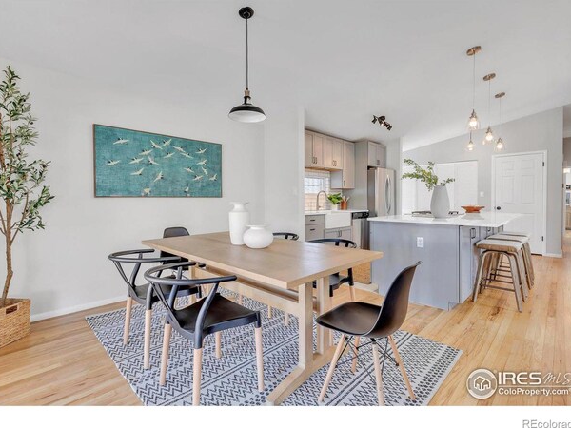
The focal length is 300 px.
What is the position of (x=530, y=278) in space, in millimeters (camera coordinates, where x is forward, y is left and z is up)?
(3740, -3030, -795)

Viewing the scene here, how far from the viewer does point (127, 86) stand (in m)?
3.01

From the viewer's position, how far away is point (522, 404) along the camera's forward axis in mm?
1599

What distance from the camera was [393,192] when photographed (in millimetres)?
6203

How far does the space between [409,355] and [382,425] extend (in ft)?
2.78

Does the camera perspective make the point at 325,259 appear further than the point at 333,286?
No

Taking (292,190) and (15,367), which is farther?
(292,190)

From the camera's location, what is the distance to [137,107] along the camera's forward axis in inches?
126

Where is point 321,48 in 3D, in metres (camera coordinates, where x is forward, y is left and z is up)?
(2.74, -0.33, 1.53)

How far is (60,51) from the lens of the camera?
240 cm

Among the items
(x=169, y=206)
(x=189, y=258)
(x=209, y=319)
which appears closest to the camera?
(x=209, y=319)

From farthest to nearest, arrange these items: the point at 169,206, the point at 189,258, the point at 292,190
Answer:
the point at 292,190, the point at 169,206, the point at 189,258

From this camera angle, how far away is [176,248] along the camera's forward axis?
82.9 inches

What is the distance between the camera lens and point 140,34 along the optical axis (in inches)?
90.2

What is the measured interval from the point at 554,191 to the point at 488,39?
13.1 ft

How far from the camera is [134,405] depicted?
1552mm

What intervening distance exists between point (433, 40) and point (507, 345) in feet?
9.03

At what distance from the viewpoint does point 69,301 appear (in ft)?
9.24

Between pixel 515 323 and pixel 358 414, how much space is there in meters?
2.01

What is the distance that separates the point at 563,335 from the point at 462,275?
0.79 meters

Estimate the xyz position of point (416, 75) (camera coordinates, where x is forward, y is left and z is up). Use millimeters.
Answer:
(3630, -1583, 1679)

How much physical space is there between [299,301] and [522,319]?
7.59 ft

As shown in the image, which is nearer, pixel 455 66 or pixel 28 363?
pixel 28 363
